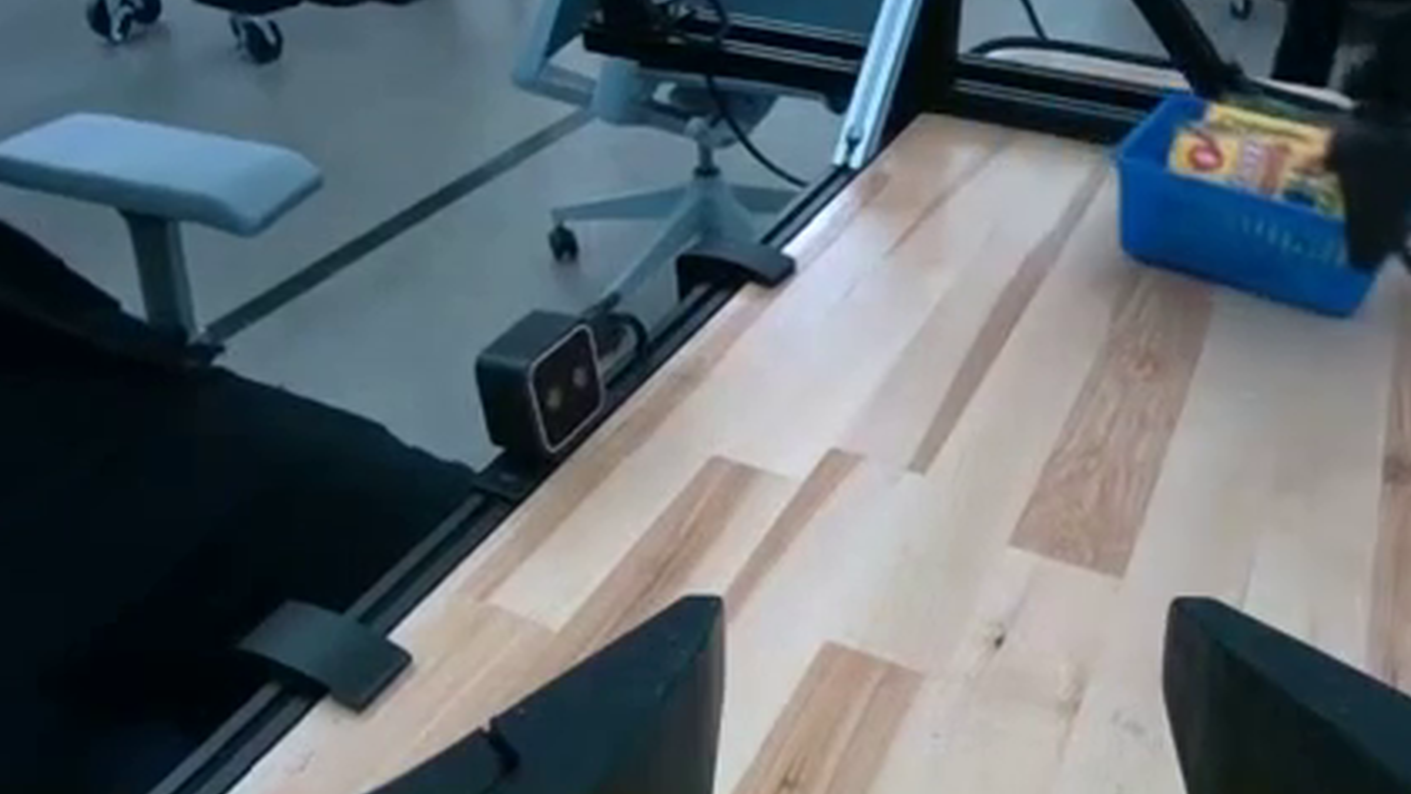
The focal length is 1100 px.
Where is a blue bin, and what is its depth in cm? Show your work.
Location: (1201, 229)
Endpoints: (1123, 142), (1324, 314)
Apparent size = √((1324 - 1123)² + (314 - 142)²) = 265 px
Real size ≈ 13.9 cm
Distance from the camera = focal length · real size / apparent size = 1100 · 13.9 / 265 = 57.7 cm
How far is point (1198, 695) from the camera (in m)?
0.097
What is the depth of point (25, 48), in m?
3.110
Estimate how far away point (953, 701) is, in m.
0.367
